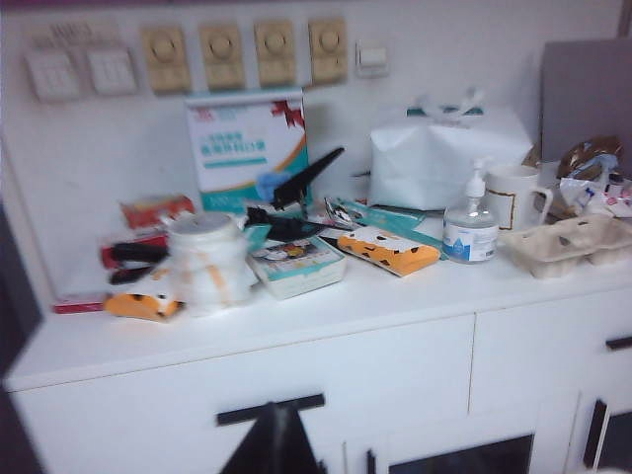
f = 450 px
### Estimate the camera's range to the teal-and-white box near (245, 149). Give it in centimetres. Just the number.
98.7

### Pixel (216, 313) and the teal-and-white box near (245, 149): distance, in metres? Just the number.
0.459

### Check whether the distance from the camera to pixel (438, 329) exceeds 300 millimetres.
yep

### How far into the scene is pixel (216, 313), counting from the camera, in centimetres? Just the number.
64.3

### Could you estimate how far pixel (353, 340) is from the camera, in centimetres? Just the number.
61.3

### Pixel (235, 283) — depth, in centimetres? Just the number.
63.9

